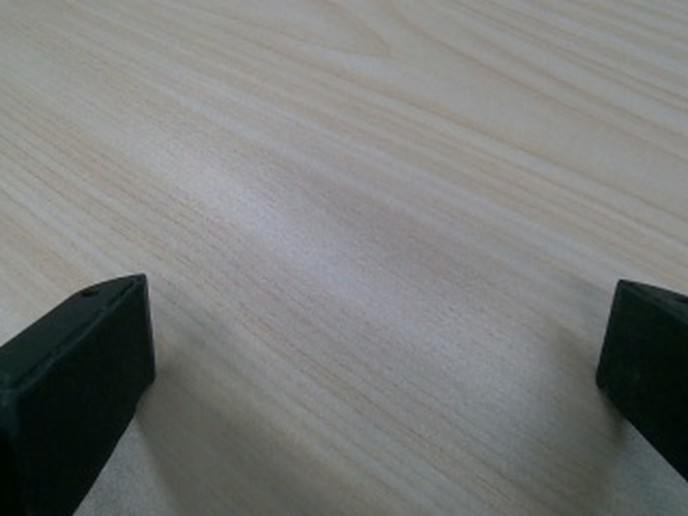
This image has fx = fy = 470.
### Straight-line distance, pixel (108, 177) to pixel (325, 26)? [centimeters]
8.1

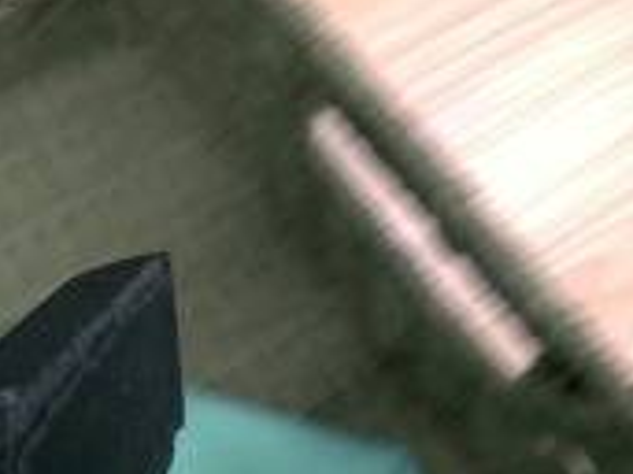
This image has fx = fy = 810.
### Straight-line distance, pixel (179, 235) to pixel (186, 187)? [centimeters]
1.8

